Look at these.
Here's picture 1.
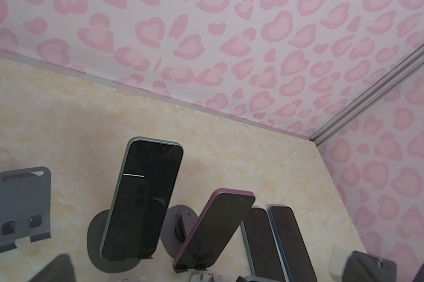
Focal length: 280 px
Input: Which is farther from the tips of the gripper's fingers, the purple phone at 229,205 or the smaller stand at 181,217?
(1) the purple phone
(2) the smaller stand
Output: (2)
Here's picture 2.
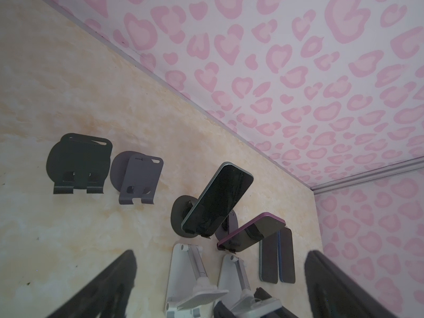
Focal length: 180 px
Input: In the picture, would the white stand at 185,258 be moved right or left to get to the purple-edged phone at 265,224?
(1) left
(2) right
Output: (2)
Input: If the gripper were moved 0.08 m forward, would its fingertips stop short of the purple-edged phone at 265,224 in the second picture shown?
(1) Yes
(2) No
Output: (1)
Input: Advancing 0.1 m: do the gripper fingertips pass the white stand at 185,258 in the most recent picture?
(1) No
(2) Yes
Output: (1)
